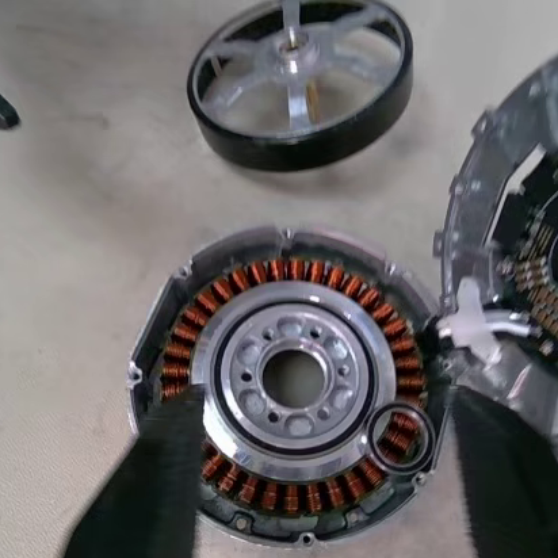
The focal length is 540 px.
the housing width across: 3 inches
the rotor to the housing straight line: 4 inches
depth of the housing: 6 inches
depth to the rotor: 7 inches
